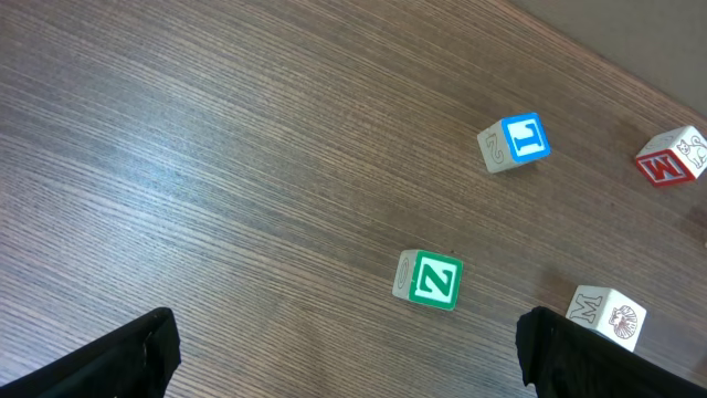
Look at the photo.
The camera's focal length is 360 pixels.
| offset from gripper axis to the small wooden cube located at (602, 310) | right 0.16 meters and down 0.09 meters |
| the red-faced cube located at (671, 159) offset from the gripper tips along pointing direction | 0.18 meters |
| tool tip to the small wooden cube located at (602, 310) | 0.21 meters |
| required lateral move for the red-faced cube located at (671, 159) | right |
